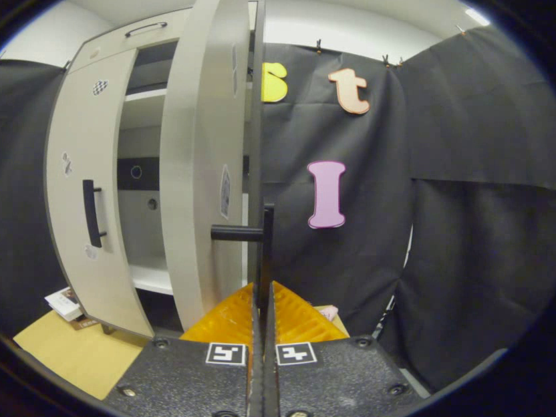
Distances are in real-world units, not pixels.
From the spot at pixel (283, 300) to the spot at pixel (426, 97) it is 96.9 centimeters.
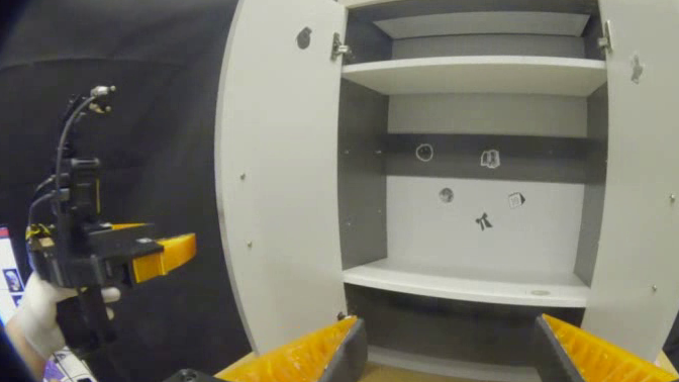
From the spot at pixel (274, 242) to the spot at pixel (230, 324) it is 69.7 centimeters.
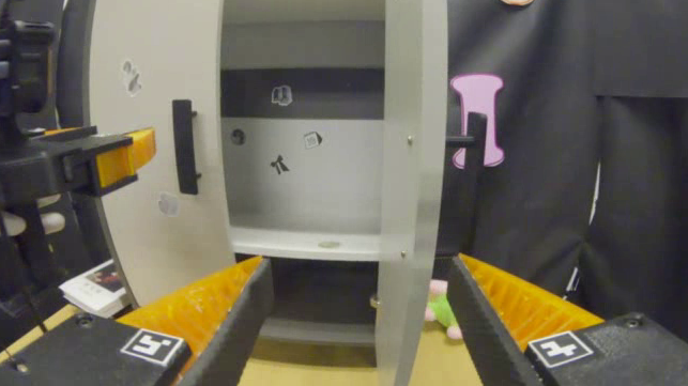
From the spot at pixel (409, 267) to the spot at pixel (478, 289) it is 9.3 centimeters.
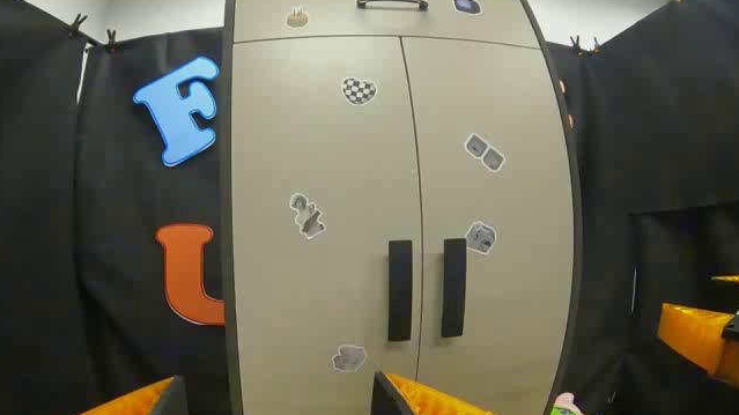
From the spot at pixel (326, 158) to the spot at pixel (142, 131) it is 49.8 centimeters.
